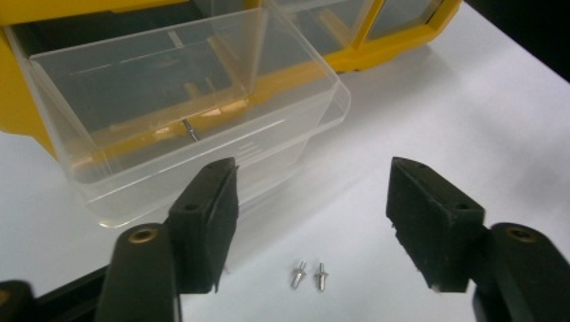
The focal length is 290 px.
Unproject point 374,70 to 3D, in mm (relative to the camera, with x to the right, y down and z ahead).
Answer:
(95, -96, 310)

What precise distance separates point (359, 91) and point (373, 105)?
0.019 meters

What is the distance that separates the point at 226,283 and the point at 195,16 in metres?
0.158

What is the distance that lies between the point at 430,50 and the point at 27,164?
40.3 centimetres

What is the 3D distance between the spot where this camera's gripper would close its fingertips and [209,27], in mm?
106

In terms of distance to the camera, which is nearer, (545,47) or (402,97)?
(402,97)

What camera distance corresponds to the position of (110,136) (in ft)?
0.593

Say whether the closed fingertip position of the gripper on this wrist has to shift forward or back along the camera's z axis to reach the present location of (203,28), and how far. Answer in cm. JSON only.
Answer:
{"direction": "forward", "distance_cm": 4.4}

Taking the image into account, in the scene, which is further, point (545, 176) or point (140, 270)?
point (545, 176)

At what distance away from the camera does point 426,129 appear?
11.21 inches

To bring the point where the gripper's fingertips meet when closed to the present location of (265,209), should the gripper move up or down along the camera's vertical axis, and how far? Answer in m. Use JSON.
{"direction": "down", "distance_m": 0.028}

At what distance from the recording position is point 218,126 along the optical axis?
9.28 inches

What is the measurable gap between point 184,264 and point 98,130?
0.141 m

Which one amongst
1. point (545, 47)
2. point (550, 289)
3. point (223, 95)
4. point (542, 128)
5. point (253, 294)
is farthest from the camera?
point (545, 47)

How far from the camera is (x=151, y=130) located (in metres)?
0.198

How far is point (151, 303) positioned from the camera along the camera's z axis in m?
0.051

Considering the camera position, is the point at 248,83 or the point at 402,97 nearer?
the point at 248,83

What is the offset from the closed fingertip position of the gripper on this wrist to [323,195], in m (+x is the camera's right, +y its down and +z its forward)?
(0.020, 0.019, 0.113)

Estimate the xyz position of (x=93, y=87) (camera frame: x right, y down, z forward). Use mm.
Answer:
(-97, -37, 146)

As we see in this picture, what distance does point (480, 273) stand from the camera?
2.68 inches

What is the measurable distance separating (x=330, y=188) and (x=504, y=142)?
0.205m

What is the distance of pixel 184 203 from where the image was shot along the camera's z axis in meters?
0.073

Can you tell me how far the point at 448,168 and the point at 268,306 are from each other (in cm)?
20.0

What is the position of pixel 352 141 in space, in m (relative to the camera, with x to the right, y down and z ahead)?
(0.060, -0.017, 0.258)

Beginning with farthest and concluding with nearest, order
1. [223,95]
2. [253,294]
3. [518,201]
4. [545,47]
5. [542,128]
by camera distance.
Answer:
[545,47], [542,128], [518,201], [223,95], [253,294]

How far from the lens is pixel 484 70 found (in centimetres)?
35.0

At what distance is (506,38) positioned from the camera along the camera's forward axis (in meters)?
0.394
